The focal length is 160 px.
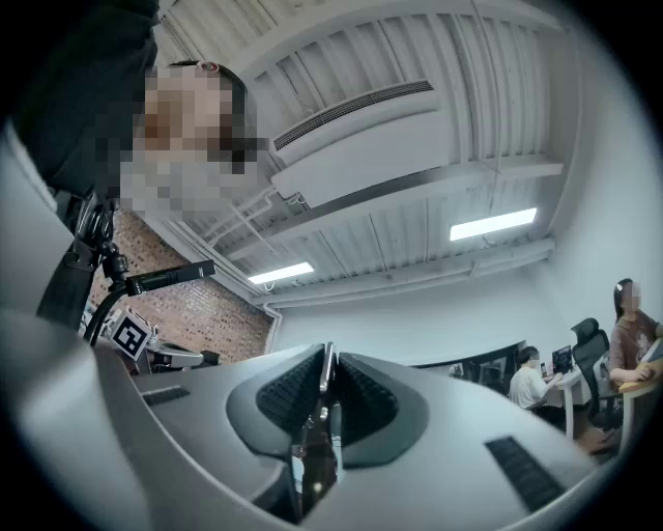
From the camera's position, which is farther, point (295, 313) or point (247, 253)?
point (295, 313)

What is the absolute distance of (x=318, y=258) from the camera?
8.244 ft

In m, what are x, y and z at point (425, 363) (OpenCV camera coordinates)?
(1.301, 1.388, 1.772)

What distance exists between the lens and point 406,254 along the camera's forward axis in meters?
2.258

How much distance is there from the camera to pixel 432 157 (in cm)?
97.8

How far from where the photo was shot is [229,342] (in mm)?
2237

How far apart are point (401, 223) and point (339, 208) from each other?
0.876 meters

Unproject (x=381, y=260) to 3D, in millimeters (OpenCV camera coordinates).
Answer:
(795, -50, 2424)

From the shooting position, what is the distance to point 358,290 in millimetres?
2201

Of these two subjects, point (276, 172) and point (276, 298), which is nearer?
point (276, 172)

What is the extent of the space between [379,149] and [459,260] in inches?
68.20

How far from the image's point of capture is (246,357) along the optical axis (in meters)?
2.414

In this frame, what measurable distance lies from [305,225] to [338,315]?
181.4 cm

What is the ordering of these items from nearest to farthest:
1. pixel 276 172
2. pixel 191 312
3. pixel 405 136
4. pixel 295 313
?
pixel 405 136 < pixel 276 172 < pixel 191 312 < pixel 295 313

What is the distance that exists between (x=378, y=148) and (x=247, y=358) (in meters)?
3.549

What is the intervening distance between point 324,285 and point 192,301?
2.111m

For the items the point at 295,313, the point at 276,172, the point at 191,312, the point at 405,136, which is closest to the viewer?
the point at 405,136

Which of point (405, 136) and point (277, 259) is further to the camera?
point (277, 259)

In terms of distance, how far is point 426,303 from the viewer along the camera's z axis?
2227mm

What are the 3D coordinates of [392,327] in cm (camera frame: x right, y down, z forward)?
(94.7, 99.6, 227.3)

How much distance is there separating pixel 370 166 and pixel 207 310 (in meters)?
2.916

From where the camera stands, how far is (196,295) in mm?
1954

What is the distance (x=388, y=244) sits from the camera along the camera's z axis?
2137mm
